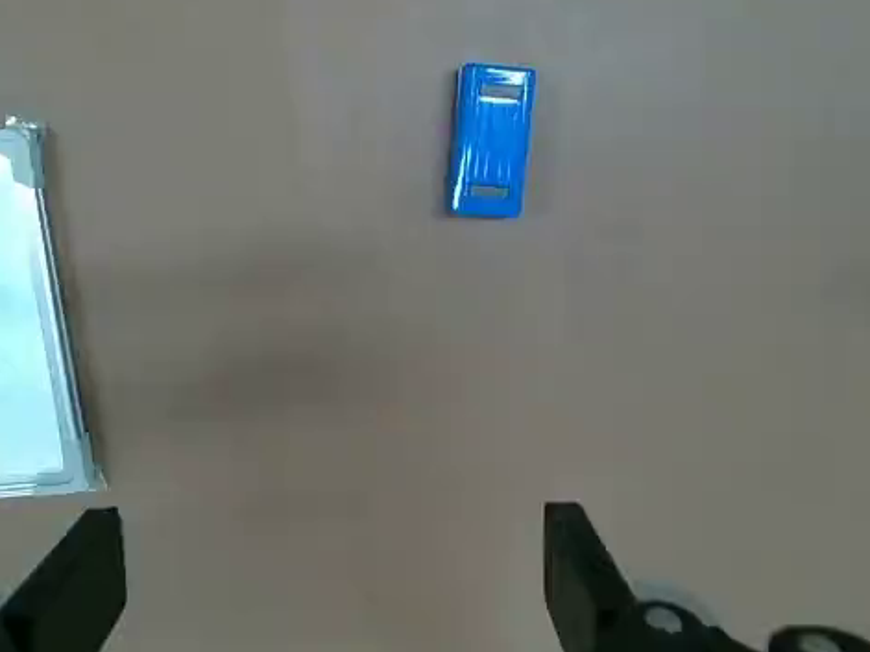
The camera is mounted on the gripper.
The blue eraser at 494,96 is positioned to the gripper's right.
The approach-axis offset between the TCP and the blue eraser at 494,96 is 37.4 centimetres.
